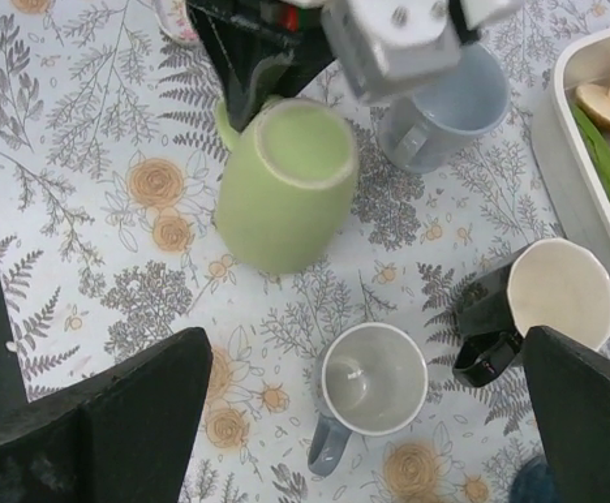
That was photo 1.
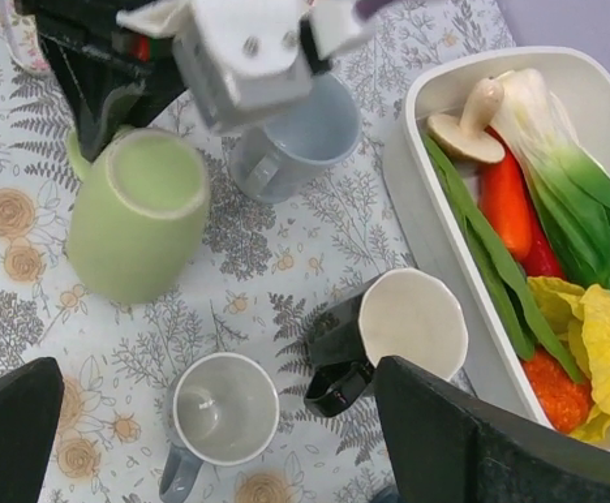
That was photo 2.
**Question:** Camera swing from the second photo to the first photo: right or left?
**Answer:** left

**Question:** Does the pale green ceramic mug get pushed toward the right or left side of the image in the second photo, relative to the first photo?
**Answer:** left

